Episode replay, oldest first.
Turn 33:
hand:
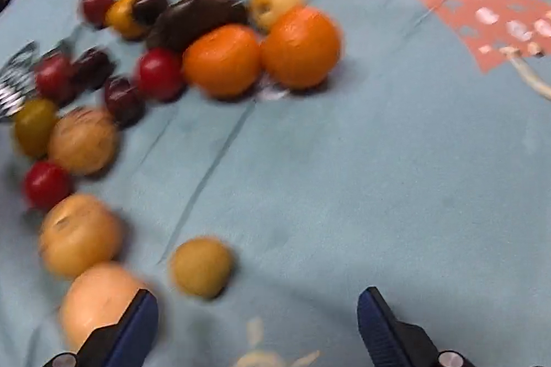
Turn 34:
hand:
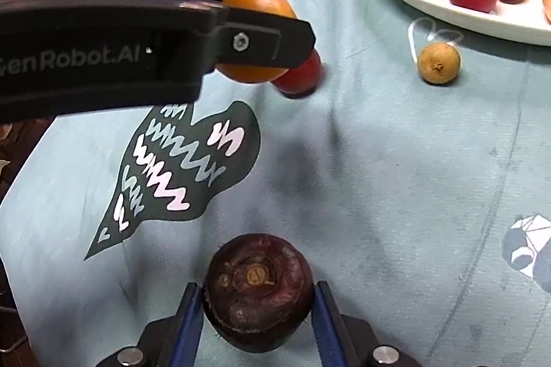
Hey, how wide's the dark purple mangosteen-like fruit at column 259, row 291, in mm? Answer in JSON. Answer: {"answer_mm": 39}
